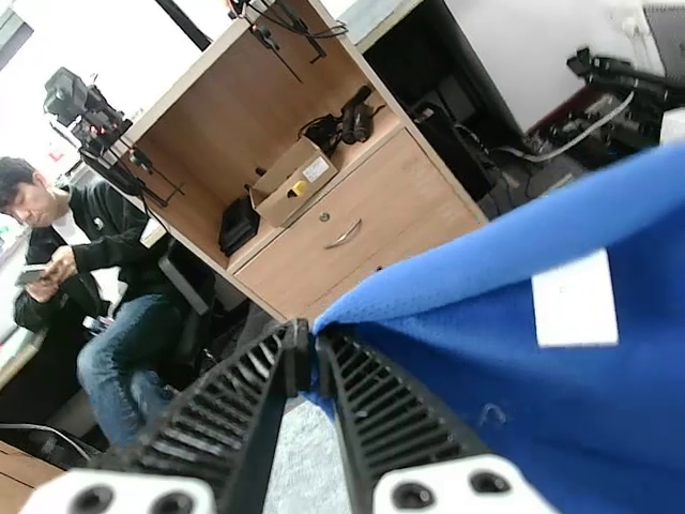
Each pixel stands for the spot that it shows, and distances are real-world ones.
[INFO] the spot at pixel x=136, y=361 ↔ the spot at pixel x=82, y=201 distance: 58cm
[INFO] true distance the spot at pixel x=60, y=341 to the spot at pixel x=170, y=300: 50cm
[INFO] nearest to cam (the spot at pixel x=170, y=300|the spot at pixel x=308, y=305): the spot at pixel x=308, y=305
[INFO] spatial distance the spot at pixel x=315, y=299 to the spot at pixel x=510, y=489: 120cm
